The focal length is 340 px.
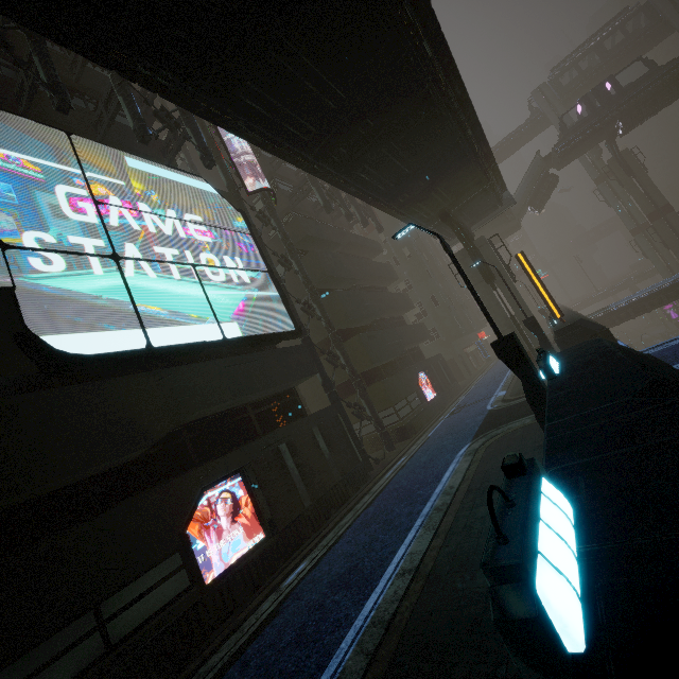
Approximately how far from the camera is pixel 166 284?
36.1 ft

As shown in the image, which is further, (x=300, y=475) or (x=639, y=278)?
(x=639, y=278)

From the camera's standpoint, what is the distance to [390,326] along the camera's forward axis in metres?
27.5

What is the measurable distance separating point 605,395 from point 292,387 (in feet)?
41.2

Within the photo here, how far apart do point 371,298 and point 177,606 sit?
19.4 meters

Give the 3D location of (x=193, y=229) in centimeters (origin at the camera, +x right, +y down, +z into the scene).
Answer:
(-568, -428, 1322)

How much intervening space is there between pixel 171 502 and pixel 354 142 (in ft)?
40.1

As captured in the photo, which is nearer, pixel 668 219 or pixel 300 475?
pixel 300 475

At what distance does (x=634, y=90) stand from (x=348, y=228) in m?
33.4

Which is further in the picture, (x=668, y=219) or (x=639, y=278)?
(x=639, y=278)

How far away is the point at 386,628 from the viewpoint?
207 inches

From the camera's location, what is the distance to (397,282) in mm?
37438

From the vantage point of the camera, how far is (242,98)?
27.5 feet

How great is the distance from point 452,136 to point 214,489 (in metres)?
15.6

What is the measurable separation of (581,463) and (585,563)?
1.27 m

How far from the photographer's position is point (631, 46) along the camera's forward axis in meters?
47.5

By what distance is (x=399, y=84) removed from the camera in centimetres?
1025

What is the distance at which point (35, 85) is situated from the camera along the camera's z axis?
435 inches

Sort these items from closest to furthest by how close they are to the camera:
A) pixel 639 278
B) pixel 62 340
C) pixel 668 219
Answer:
pixel 62 340, pixel 668 219, pixel 639 278

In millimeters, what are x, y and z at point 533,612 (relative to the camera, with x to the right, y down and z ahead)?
(742, 1048, 1302)

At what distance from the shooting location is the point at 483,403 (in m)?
18.4

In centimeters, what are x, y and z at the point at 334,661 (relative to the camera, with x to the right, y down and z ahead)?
(-7, 481, 507)

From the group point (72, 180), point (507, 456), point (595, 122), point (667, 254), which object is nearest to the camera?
point (507, 456)
